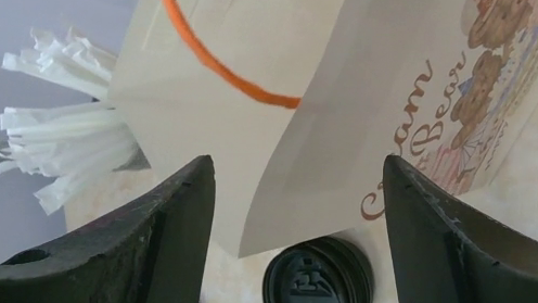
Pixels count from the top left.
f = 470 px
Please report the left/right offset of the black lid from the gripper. right by 1.1cm
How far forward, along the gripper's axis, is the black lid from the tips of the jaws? 6.8cm
